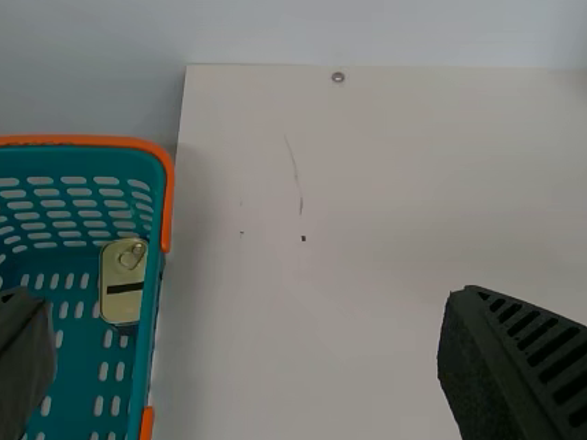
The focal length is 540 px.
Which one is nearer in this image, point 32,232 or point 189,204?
point 189,204

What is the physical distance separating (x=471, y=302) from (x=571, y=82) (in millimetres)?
604

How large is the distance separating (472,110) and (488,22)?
89mm

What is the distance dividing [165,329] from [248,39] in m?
0.320

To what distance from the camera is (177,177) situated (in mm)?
532

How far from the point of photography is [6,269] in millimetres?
608

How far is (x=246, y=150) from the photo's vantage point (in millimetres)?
551

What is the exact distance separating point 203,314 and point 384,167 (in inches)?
9.15

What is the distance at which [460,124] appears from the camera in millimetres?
577

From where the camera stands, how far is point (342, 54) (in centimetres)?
60.0

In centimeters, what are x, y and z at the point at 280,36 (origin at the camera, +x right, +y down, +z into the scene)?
(-1.4, -19.4, 57.8)

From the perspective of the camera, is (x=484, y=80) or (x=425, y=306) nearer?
(x=425, y=306)

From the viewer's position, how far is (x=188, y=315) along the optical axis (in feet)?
1.508

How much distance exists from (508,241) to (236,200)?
26.1 centimetres

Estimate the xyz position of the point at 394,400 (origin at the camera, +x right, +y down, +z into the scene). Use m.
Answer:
(0.082, 0.147, 0.428)

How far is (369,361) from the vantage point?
444 millimetres

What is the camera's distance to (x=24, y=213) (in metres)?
0.567

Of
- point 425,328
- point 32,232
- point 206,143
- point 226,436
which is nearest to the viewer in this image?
point 226,436

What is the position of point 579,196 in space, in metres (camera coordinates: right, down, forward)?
(0.284, -0.023, 0.536)

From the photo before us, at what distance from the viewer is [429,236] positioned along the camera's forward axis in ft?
1.664

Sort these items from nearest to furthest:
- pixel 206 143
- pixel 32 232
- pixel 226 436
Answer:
pixel 226 436
pixel 206 143
pixel 32 232

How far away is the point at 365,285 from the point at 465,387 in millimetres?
383

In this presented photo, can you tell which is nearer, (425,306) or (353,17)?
(425,306)
